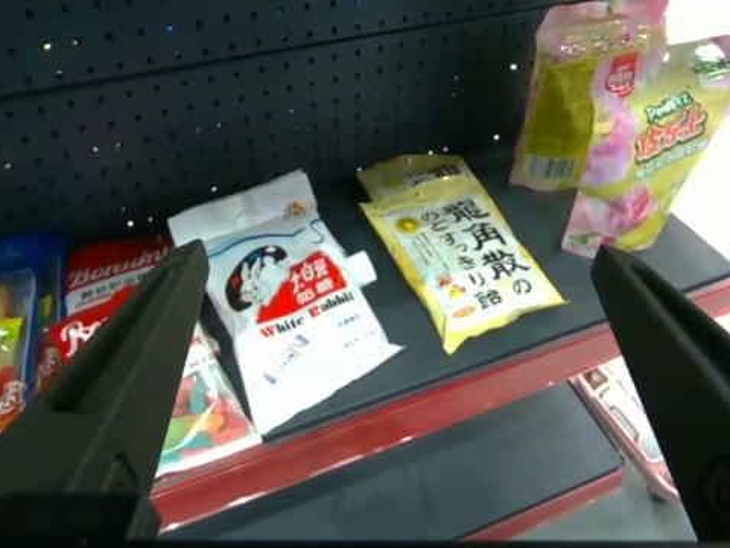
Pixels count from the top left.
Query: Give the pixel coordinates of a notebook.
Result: There isn't a notebook in this view.
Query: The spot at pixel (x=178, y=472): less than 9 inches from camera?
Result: Nope.
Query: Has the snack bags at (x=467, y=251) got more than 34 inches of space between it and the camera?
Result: Nope.
